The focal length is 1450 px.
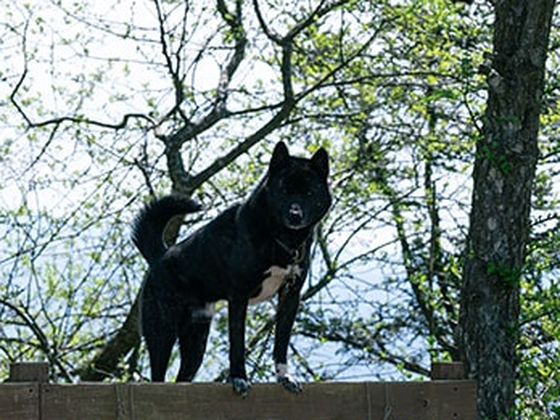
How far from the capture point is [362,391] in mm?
6906

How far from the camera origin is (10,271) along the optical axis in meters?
14.6

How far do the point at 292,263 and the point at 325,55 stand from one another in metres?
7.72

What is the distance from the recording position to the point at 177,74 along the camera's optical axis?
46.6 feet

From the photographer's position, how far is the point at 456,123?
13252mm

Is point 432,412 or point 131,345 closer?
point 432,412

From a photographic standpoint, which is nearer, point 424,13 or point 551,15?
point 551,15

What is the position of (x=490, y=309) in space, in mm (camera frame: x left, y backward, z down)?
(-1479, -10168, 703)

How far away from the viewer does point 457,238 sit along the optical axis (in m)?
15.5

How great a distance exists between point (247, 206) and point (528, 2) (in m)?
4.43

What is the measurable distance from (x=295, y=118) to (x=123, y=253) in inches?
92.9

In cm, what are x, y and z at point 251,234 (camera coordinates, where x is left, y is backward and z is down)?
(12, -640, 11)

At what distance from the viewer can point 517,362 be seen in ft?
31.4

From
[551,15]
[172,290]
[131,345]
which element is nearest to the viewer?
[172,290]

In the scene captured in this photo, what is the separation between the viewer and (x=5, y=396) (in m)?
5.89

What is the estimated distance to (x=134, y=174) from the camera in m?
14.6

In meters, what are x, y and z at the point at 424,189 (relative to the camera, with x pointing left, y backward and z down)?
(-1.54, -15.47, -0.22)

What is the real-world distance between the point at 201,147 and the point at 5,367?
2938 millimetres

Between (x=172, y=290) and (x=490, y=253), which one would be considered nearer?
(x=172, y=290)

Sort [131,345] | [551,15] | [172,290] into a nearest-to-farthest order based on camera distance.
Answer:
[172,290]
[551,15]
[131,345]

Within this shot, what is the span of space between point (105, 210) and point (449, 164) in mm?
3650

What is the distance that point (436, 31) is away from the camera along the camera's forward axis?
14012mm

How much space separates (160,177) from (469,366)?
506 cm
